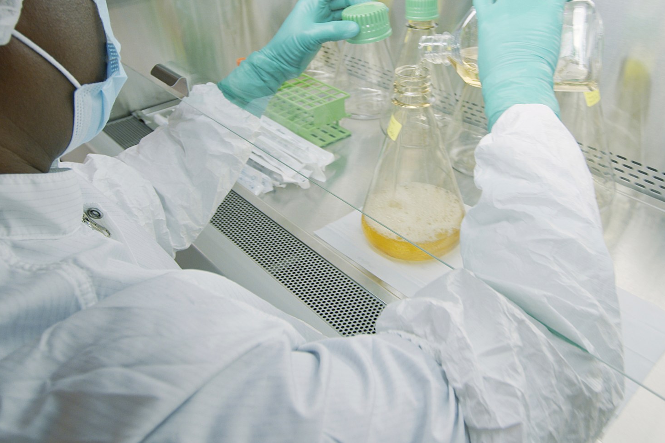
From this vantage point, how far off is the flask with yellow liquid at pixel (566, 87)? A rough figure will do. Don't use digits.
Sixty-five centimetres.
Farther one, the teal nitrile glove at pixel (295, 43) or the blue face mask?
The teal nitrile glove.
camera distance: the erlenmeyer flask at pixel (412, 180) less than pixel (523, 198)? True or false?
False.
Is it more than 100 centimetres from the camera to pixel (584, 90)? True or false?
False.
